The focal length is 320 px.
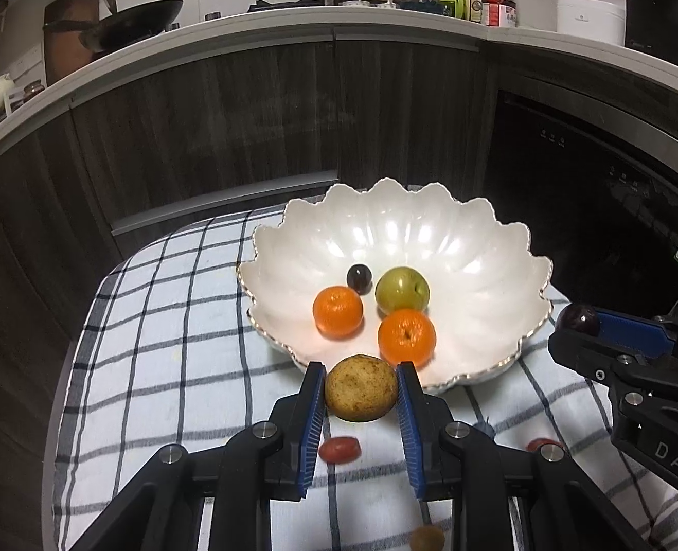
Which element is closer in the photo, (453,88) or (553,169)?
(553,169)

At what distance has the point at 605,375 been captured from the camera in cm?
9.0

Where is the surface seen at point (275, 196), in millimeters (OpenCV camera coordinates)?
(-148, -185, 714)

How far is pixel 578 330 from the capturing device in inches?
4.75

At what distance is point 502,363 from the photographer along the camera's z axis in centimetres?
17.0

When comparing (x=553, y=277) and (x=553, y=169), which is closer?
(x=553, y=169)

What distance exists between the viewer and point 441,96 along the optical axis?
64.6 cm

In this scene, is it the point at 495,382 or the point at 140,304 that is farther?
the point at 140,304

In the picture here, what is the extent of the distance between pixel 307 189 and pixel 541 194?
1.774ft

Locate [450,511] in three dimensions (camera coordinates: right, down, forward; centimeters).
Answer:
(7.2, 15.6, 15.7)

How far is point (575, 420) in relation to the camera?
18.7 centimetres

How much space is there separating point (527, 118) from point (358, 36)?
406 millimetres

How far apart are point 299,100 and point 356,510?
26.77 inches

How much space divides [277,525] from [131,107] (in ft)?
2.381

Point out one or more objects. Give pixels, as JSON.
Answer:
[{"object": "white countertop", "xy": [271, 23]}, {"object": "white rice cooker", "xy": [590, 20]}]

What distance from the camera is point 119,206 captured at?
0.608 meters

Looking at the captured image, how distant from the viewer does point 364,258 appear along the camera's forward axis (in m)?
0.367

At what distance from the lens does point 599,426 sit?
0.175 metres
